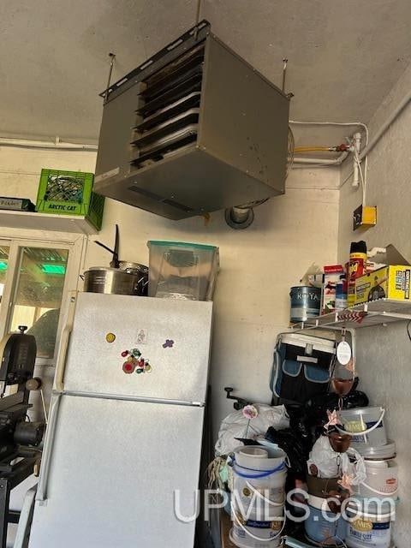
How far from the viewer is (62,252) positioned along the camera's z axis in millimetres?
2848

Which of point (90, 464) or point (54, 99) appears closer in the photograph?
point (90, 464)

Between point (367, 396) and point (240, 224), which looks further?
point (240, 224)

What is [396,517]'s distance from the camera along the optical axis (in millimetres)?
1631

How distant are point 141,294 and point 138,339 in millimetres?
407

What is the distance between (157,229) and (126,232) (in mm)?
228

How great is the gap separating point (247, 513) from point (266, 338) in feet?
3.75

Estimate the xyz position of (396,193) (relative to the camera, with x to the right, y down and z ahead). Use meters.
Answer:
(0.93, -0.39, 1.91)

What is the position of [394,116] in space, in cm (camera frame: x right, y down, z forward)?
(93, -78, 194)

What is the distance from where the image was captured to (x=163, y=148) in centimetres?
165

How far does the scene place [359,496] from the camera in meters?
1.62

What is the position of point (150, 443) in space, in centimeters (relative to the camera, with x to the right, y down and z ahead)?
(-26, 80, 185)

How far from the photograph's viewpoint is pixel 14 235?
2814 millimetres

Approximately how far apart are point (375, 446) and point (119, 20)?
2.17 m

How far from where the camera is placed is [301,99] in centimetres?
219

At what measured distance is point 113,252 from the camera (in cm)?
263

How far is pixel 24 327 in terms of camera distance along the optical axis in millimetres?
2305

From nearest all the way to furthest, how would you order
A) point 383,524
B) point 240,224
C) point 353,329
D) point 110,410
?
point 383,524 < point 110,410 < point 353,329 < point 240,224

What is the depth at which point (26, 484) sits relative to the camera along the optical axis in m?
2.43

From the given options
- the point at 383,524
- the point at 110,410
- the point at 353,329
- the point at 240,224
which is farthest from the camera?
the point at 240,224

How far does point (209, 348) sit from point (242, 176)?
33.4 inches

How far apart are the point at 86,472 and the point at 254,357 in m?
1.24
